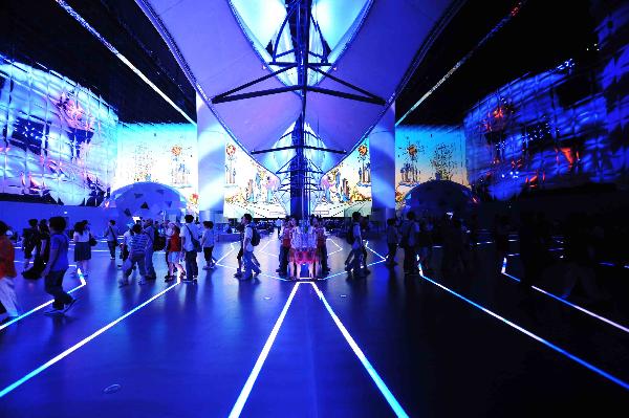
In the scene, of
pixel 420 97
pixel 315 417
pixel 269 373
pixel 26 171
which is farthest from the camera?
pixel 420 97

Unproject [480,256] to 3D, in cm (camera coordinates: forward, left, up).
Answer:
(1240, -568, -161)

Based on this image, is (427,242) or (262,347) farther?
(427,242)

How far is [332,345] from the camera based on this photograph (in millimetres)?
3793

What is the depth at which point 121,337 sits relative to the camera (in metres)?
4.10

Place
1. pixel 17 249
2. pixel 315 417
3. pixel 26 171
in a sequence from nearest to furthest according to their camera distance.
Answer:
pixel 315 417
pixel 17 249
pixel 26 171

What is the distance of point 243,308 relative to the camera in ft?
18.0

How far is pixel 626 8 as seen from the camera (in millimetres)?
12586

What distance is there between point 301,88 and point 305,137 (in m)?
13.8

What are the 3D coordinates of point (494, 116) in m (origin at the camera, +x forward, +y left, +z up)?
(23.48, -11.65, 5.98)

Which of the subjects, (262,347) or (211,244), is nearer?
(262,347)

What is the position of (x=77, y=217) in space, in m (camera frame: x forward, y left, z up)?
(23.36, 15.30, -0.54)

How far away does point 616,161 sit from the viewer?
1273 cm

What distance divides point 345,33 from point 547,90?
43.2ft

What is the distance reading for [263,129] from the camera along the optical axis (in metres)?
18.3

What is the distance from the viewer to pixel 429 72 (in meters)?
28.3

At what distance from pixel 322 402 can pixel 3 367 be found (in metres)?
2.96

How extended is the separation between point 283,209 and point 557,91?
1296 inches

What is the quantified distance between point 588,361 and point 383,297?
10.4 ft

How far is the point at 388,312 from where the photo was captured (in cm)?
511

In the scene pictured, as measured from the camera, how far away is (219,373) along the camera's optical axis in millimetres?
3102

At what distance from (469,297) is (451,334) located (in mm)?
2181

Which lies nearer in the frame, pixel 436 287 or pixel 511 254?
pixel 436 287
